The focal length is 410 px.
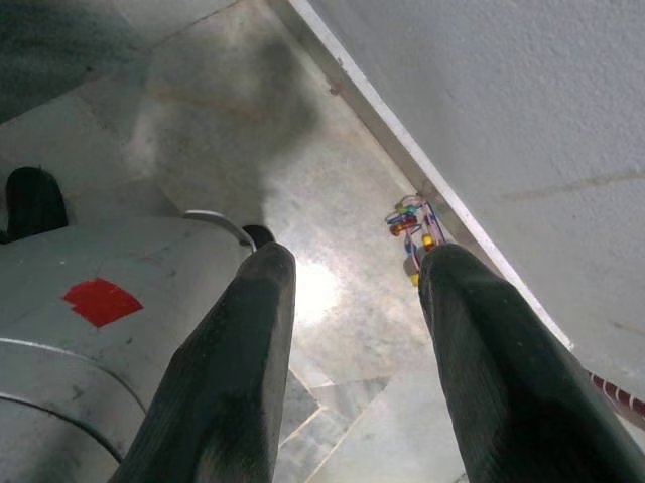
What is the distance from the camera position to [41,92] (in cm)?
58.0

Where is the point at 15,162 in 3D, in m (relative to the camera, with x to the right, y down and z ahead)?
(-0.436, -0.103, 0.583)

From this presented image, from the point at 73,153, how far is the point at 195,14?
0.268m

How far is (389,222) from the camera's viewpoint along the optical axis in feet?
2.108

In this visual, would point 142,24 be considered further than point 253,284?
Yes

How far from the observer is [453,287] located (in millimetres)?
77

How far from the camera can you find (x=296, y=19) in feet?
1.781

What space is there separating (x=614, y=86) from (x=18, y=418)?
0.252 m

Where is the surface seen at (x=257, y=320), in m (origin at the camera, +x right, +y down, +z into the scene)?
(-0.010, 0.014, 0.066)

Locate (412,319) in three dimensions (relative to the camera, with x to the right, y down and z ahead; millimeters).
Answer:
(146, 136, 657)

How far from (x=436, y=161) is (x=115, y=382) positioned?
40.8 centimetres

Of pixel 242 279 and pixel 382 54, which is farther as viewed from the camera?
pixel 382 54

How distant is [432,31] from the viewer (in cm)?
27.9

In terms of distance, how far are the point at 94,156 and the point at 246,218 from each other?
0.237m

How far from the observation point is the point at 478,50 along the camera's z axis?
0.829 feet

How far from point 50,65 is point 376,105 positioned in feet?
1.522

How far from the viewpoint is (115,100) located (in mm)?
592

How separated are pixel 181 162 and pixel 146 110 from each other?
89 millimetres

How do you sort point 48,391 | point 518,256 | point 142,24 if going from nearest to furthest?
point 48,391, point 518,256, point 142,24

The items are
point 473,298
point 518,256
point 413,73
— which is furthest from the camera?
point 518,256

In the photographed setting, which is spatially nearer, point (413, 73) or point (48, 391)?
point (48, 391)

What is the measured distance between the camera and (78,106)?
587mm

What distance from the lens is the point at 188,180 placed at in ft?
2.008
